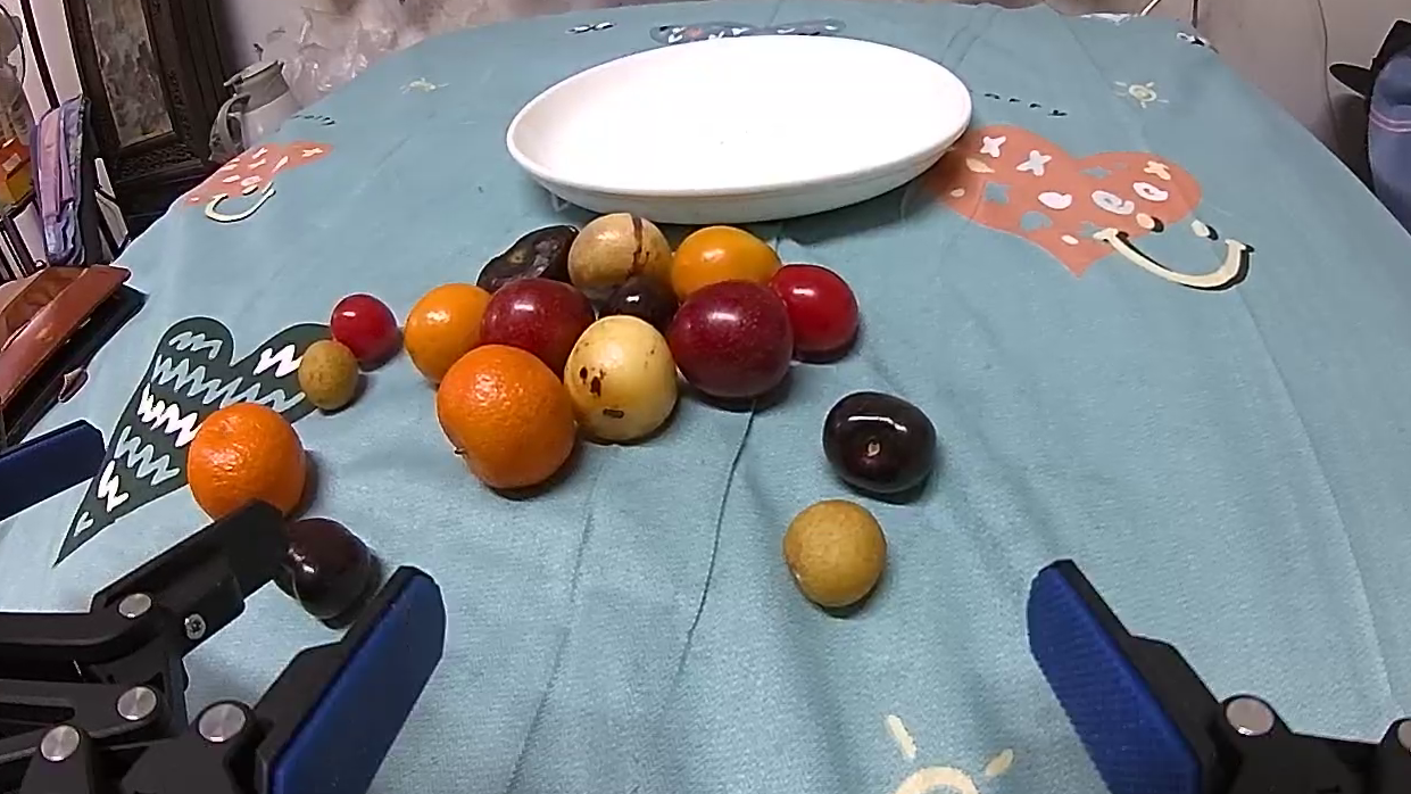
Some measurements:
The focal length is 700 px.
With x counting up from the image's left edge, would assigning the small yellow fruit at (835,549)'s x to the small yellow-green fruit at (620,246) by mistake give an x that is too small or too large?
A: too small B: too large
B: too large
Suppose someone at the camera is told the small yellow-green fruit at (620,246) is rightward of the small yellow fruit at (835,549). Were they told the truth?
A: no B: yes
A: no
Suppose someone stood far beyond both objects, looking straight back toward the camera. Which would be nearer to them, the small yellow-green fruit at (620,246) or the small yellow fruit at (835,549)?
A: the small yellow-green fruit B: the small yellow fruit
A: the small yellow-green fruit
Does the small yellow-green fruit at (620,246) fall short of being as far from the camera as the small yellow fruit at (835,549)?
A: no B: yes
A: no
